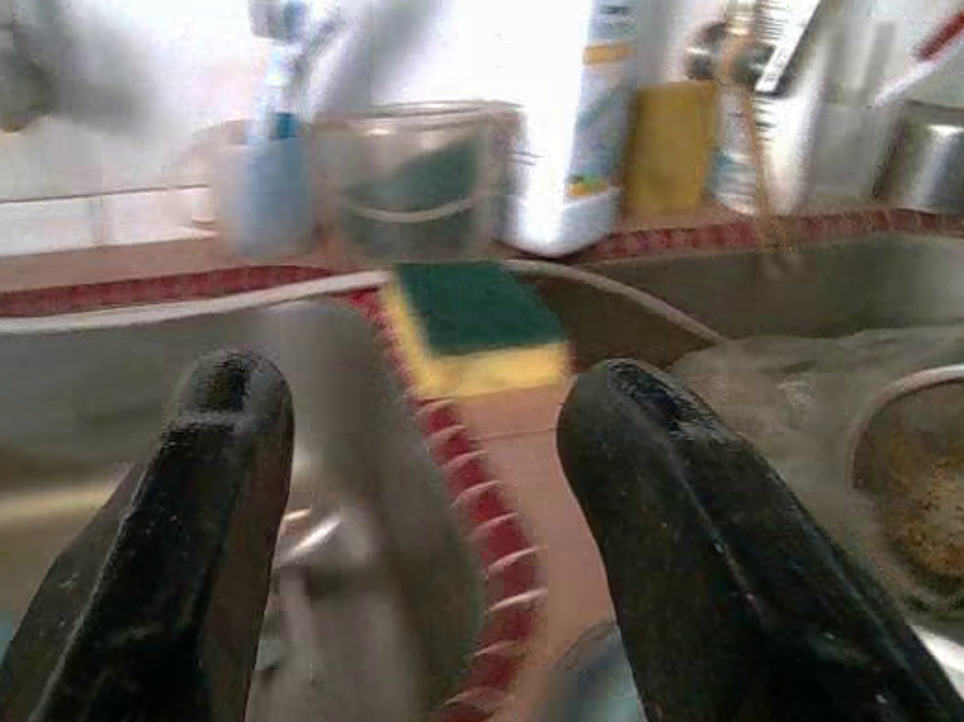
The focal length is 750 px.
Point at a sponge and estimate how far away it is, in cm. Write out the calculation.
Position in the image: (474, 333)
Edges: (394, 332), (557, 324)
Apparent size = sqrt((557 - 394)^2 + (332 - 324)^2) = 163 px
Real size: about 8.0 cm
Distance = focal length * real size / apparent size = 750 * 8.0 / 163 = 36.8 cm
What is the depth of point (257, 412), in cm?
8.5
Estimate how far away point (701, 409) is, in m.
0.086
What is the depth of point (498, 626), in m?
0.239
